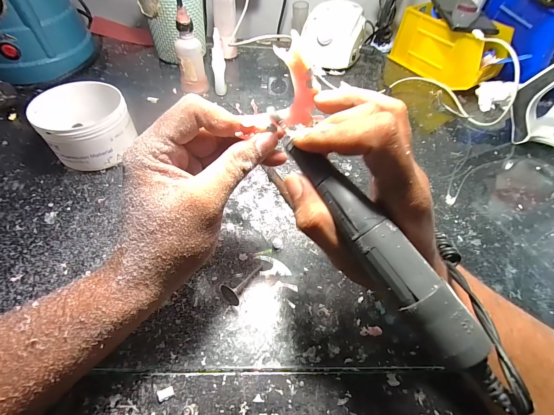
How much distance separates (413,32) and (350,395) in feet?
1.876

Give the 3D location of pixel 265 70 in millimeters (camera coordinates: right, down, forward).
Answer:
(-21, -248, 496)

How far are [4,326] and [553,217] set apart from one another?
519 millimetres

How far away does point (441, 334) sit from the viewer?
0.126 meters

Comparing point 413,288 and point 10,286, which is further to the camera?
point 10,286

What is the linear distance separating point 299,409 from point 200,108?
219mm

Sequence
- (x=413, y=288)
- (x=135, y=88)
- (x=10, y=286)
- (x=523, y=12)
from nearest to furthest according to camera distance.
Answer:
1. (x=413, y=288)
2. (x=10, y=286)
3. (x=135, y=88)
4. (x=523, y=12)

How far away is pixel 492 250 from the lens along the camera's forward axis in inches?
11.55

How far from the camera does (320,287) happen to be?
0.840 ft

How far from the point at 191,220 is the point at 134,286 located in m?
0.054

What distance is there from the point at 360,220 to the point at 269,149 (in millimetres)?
80

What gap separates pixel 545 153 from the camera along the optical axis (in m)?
0.403

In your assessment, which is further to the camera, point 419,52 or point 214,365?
point 419,52

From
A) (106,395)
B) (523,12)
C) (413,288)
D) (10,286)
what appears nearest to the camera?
(413,288)

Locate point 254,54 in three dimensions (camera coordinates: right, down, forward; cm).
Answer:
(-4.4, -29.5, 53.0)

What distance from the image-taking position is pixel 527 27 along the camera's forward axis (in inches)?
18.53

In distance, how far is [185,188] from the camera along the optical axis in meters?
0.165

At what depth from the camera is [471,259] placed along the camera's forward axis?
0.935 feet

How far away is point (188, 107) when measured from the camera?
0.533 ft

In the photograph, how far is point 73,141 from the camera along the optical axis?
28.7cm

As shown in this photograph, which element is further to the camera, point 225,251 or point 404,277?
point 225,251

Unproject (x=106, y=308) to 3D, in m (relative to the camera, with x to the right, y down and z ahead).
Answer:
(-0.100, 0.059, 0.161)

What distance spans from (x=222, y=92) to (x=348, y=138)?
0.354m
